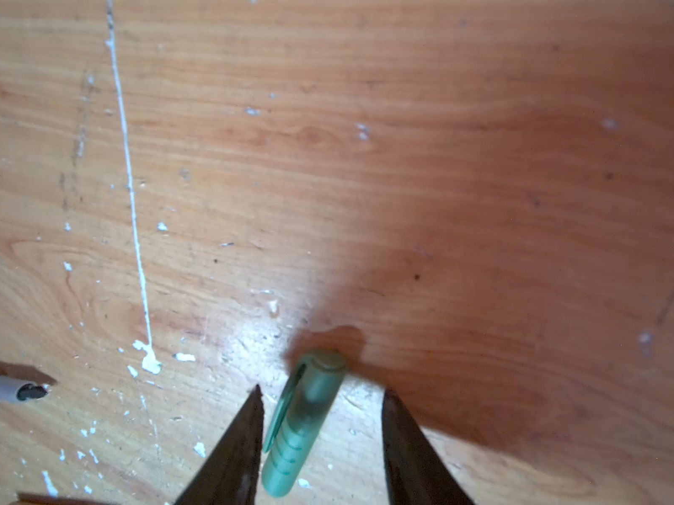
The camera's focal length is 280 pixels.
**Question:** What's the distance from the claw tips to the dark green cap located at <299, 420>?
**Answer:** 0.8 cm.

